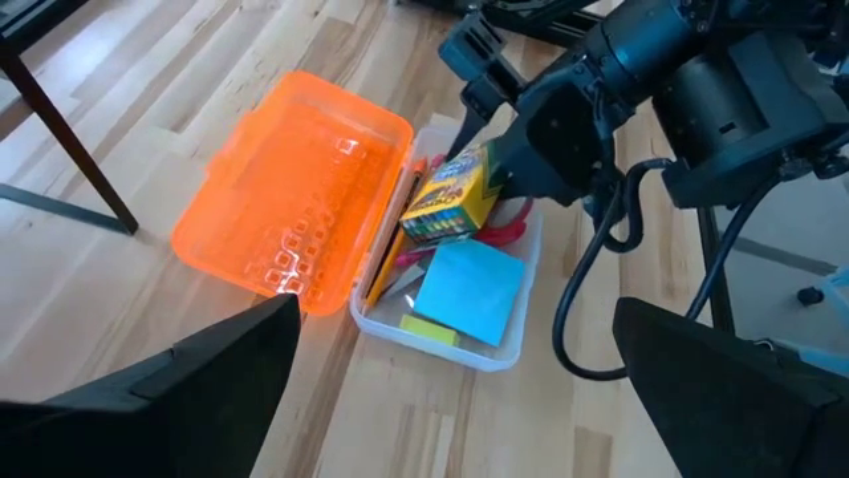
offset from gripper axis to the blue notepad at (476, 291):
right by 1.2 inches and down by 4.1 inches
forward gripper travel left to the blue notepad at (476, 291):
8.9 inches
